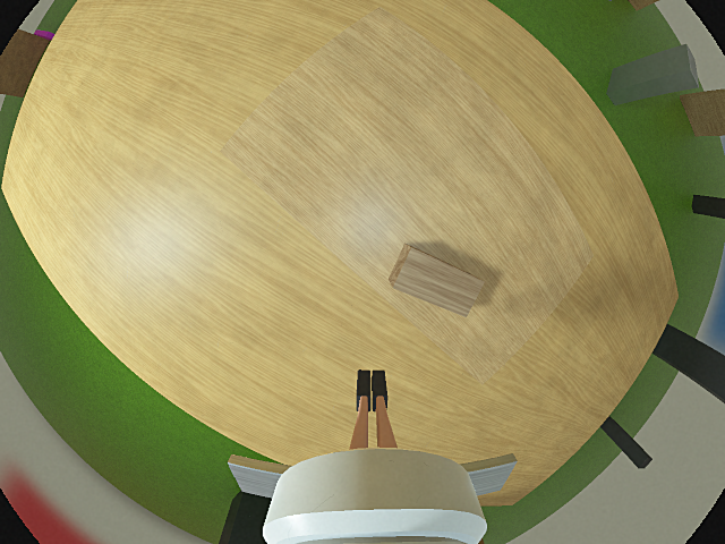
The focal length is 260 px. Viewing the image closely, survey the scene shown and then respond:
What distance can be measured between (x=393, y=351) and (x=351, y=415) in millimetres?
119

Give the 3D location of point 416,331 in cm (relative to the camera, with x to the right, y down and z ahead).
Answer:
(6.4, 7.1, 30.2)

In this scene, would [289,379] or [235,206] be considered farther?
[289,379]

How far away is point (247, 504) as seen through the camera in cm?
110.0

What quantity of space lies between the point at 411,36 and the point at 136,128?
36.9 cm

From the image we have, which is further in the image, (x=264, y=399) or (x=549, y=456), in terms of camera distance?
(x=549, y=456)

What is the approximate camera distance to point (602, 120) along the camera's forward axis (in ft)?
0.786

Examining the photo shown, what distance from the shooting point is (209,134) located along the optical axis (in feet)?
0.770

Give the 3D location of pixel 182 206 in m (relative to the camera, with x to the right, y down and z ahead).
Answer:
(-0.212, -0.077, 0.253)

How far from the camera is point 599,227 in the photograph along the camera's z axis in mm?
281

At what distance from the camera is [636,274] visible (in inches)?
12.07

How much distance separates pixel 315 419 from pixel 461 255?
0.969ft

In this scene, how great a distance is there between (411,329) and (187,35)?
49.7 cm

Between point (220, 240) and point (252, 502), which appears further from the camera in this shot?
point (252, 502)

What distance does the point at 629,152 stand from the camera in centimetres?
82.2

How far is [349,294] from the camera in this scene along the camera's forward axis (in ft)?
0.941

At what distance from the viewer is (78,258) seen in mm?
254
